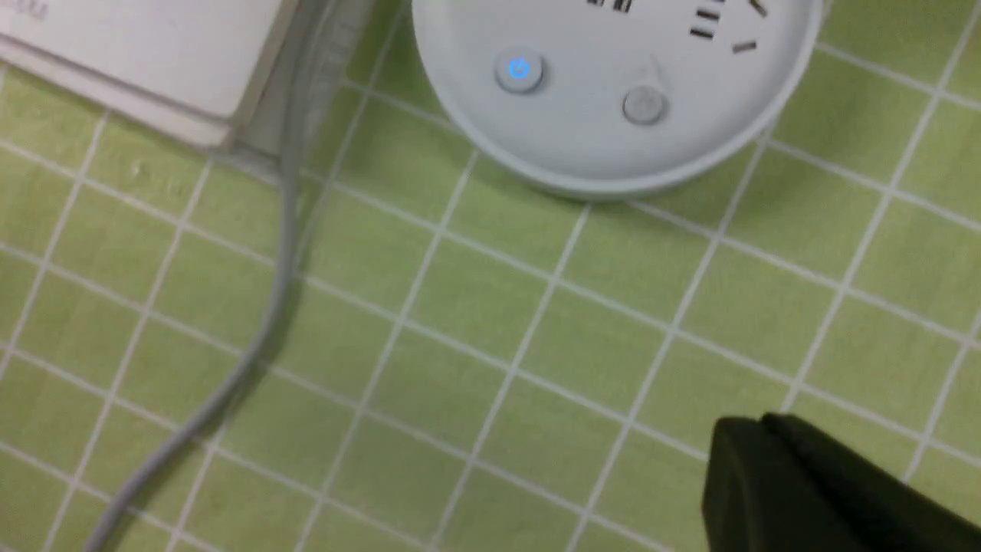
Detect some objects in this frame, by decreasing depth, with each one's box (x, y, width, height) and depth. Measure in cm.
gray cable: [84, 0, 252, 552]; 26.0 cm
round white power strip: [413, 0, 409, 199]; 22.8 cm

